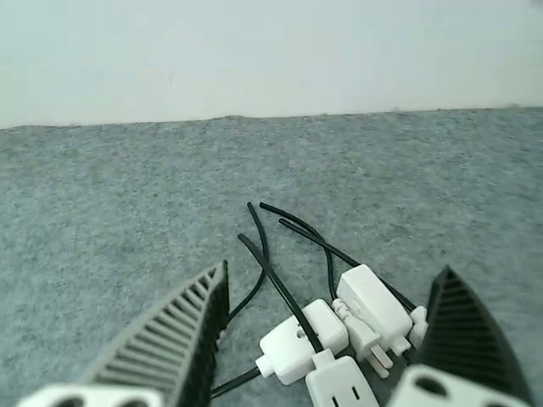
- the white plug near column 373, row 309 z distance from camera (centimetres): 21.3
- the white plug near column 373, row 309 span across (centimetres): 2.4
